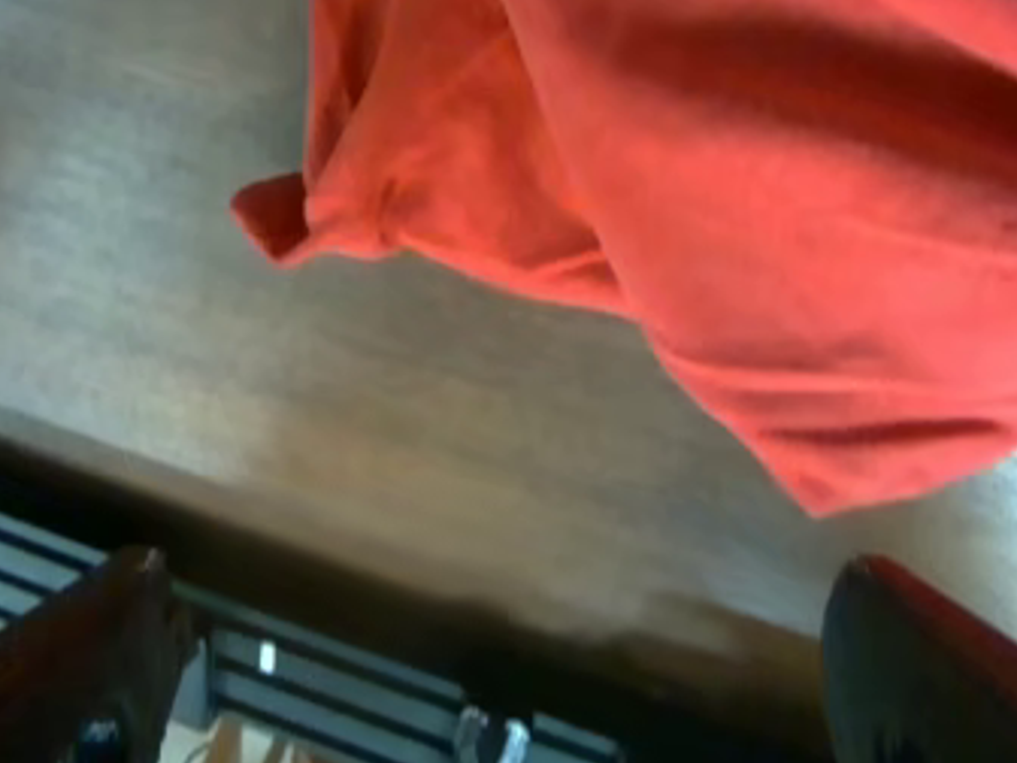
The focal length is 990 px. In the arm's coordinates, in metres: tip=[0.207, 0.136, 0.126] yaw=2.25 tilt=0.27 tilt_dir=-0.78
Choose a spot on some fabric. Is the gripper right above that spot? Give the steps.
Fabric: pixel (882, 22)
Spot straight below the gripper: (651, 189)
Gap right in the picture ≈ 0.038 m
Gap up in the picture ≈ 0.031 m
Picture right, in the arm's axes = (cos(yaw), sin(yaw)) = (cos(2.25), sin(2.25)) = (-0.628, 0.778)
Picture up, in the arm's axes = (-sin(yaw), cos(yaw)) = (-0.778, -0.628)
Move = gap right × picture right + gap up × picture up = 0.038 × (-0.628, 0.778) + 0.031 × (-0.778, -0.628) = (-0.048, 0.010) m
Target = tip + move = (0.207, 0.136) + (-0.048, 0.010) = (0.159, 0.146) m
Distance to move = √((-0.048)² + 0.010²) = 0.049 m
Lined up (within 0.02 m)? 0.049 ≥ 0.02, so no
